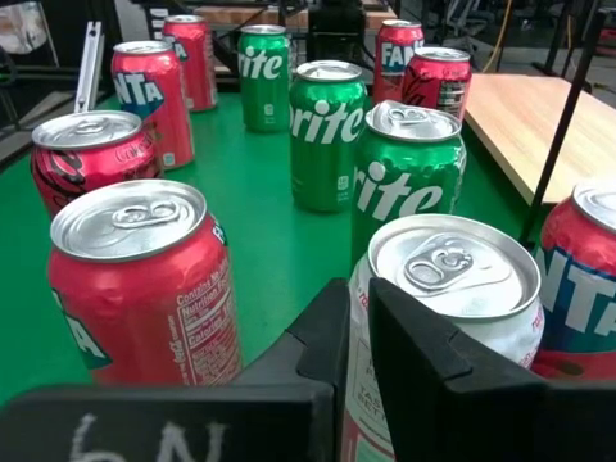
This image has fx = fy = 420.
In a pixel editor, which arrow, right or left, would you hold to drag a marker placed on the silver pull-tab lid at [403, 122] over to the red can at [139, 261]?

left

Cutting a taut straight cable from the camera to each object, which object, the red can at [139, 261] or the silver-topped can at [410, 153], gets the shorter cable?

the red can

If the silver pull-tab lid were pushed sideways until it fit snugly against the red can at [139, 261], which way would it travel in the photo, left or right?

left

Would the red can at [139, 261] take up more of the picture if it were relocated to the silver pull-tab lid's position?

no

